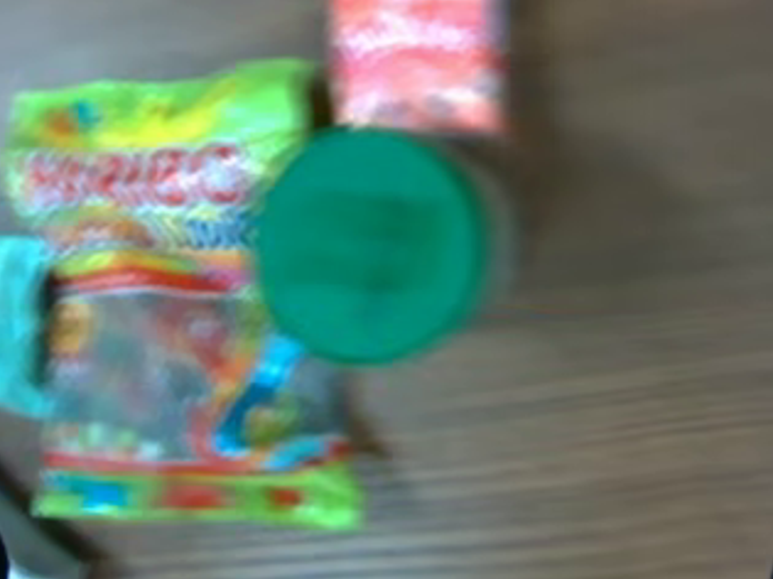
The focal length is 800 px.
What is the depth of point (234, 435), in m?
0.28
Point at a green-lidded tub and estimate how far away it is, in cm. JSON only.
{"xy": [374, 241], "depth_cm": 21.3}
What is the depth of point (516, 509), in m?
0.29
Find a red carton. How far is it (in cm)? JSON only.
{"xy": [415, 15], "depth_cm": 25.8}
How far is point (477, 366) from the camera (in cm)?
29.3
